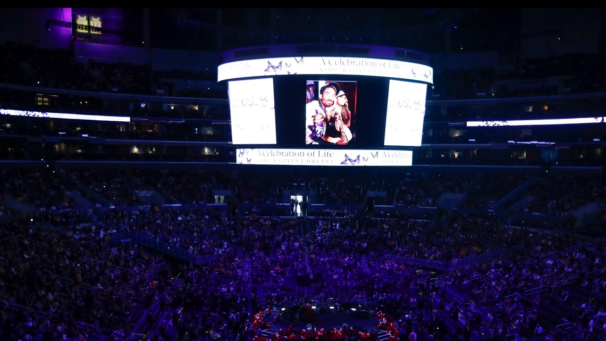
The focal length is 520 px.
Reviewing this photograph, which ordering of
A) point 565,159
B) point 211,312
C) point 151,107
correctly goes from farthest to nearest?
point 151,107
point 565,159
point 211,312

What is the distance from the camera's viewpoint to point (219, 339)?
18172mm

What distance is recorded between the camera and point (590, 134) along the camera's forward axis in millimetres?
34875

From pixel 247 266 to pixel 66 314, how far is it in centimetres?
1076

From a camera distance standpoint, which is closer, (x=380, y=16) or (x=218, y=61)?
(x=218, y=61)

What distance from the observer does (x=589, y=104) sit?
3672 centimetres

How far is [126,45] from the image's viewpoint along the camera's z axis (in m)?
44.5

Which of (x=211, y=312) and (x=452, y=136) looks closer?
(x=211, y=312)

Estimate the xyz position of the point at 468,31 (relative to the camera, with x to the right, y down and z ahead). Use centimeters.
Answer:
(1441, -1207, 4491)

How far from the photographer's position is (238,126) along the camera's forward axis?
2980cm

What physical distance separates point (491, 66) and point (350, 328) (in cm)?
3210

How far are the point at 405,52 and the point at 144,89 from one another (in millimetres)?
23145

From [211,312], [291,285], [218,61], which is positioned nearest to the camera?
[211,312]

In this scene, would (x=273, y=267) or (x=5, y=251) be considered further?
(x=273, y=267)

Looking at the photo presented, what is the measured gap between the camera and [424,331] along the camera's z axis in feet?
59.7

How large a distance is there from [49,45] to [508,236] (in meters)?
36.9

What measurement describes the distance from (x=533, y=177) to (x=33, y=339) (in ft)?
105

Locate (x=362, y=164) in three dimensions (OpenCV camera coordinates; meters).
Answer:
(3.37, -0.36, 29.36)

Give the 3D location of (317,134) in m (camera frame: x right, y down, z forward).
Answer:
(0.77, -1.95, 28.30)

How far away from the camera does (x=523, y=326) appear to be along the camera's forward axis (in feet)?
59.6

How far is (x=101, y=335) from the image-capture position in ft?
56.3

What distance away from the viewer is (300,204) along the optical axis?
39.9 m

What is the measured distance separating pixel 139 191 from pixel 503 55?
1228 inches
